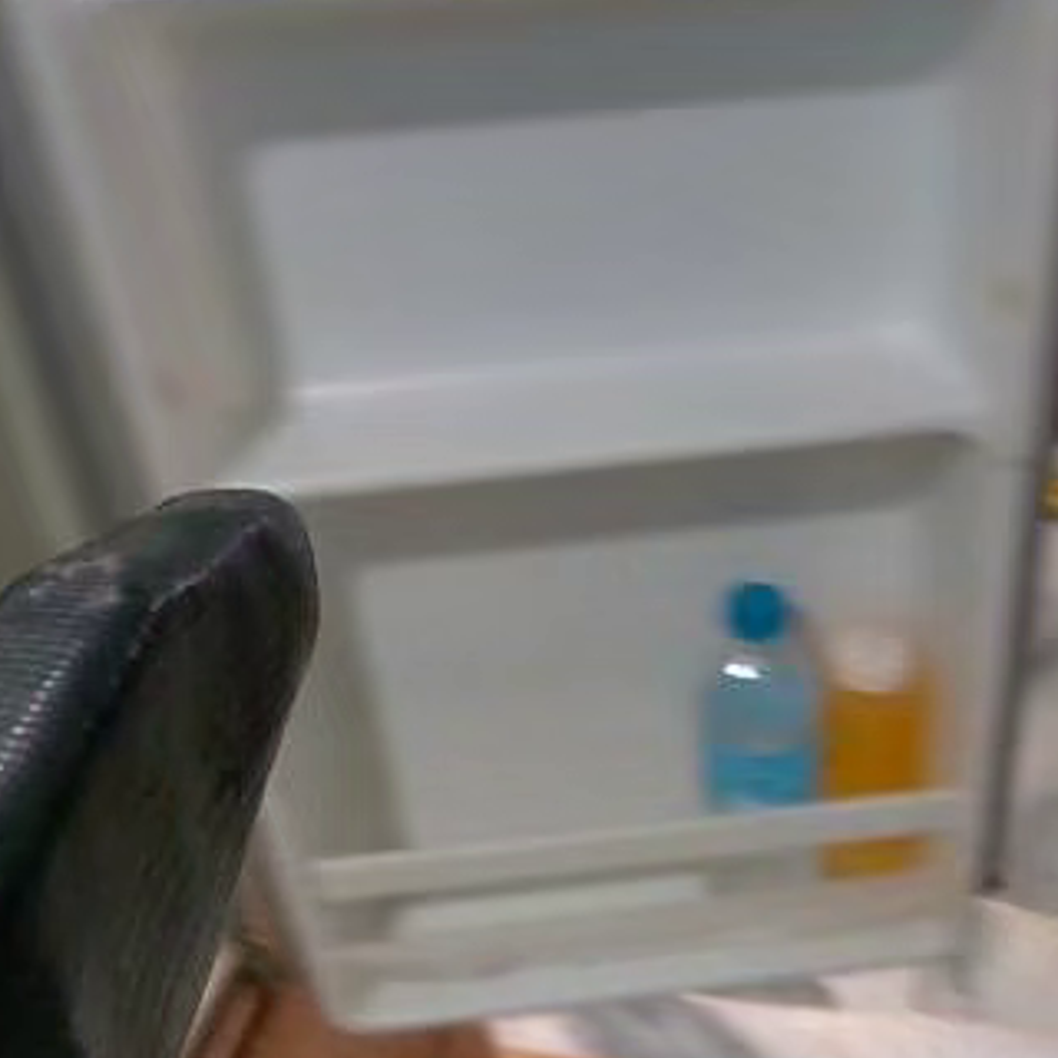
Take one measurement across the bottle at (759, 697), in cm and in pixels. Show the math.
Real size ≈ 5.5 cm
Edges: (705, 697), (818, 697)
Apparent size = 818 - 705 = 113 px
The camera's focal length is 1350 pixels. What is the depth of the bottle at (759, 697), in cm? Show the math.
Distance = focal length · real size / apparent size = 1350 · 5.5 / 113 = 65.7 cm
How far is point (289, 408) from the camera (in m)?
0.60
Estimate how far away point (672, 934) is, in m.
0.75
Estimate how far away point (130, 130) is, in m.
0.53
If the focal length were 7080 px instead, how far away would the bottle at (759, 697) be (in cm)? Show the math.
Distance = focal length · real size / apparent size = 7080 · 5.5 / 113 = 344.6 cm
